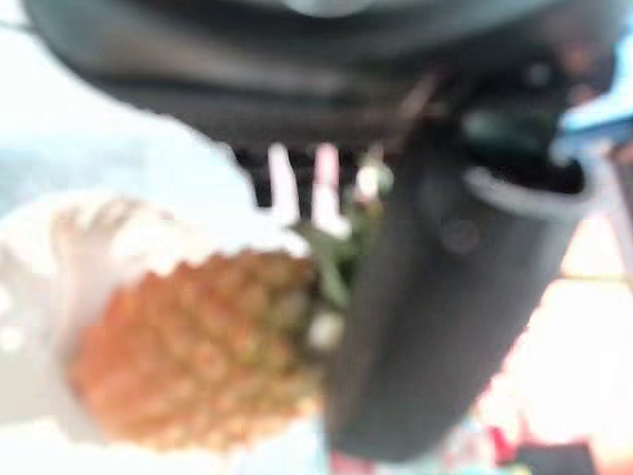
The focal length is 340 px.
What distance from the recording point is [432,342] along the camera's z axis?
0.066 m

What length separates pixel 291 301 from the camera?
11.9 cm

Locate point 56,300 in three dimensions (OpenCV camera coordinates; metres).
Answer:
(-0.092, 0.022, 0.123)

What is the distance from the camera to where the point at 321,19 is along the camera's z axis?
0.135 ft

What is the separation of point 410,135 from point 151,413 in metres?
0.123

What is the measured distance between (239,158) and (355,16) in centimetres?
7.7

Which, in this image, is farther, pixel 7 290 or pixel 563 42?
pixel 7 290

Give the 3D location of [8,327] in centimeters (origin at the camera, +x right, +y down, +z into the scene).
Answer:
(-9.5, 2.8, 10.8)

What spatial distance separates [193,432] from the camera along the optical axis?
0.392 ft

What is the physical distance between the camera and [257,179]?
4.93 inches

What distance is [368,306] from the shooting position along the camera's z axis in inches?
3.00

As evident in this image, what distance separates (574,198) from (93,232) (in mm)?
162

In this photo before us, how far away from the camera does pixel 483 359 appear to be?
0.065 metres

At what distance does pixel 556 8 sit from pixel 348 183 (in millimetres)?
87

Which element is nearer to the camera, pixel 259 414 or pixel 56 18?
pixel 56 18

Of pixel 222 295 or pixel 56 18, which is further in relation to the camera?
pixel 222 295

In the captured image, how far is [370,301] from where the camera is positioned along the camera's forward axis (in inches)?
2.97

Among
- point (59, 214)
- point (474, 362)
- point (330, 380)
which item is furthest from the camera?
point (59, 214)

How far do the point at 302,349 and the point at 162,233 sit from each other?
10.4 centimetres

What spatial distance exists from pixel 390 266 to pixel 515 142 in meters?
0.030

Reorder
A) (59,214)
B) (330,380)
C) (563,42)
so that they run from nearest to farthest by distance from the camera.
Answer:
(563,42)
(330,380)
(59,214)

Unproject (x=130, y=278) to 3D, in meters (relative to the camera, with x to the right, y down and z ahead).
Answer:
(-0.082, 0.018, 0.154)

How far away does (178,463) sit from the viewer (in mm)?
164
